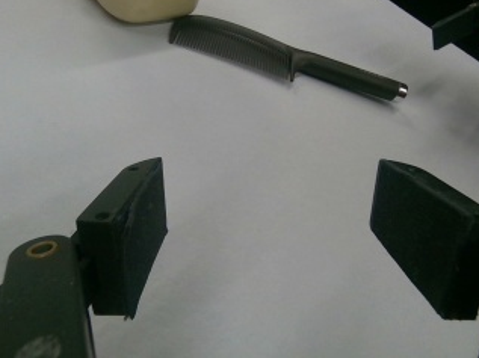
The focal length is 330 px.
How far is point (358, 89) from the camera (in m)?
0.301
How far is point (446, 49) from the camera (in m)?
0.469
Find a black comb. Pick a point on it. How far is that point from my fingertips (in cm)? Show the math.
Where the fingertips would meet: at (265, 182), depth: about 11.2 cm
Black comb: at (207, 35), depth: about 27.1 cm
Forward = object depth - fingertip depth = 27.1 - 11.2 = 15.9 cm
Right of the fingertips: about -3.3 cm
Down from the fingertips: about -11.9 cm
Total distance = sqrt(forward^2 + right^2 + down^2) = sqrt(15.9^2 + (-3.3)^2 + (-11.9)^2) = 20.1 cm
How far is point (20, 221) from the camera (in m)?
0.143
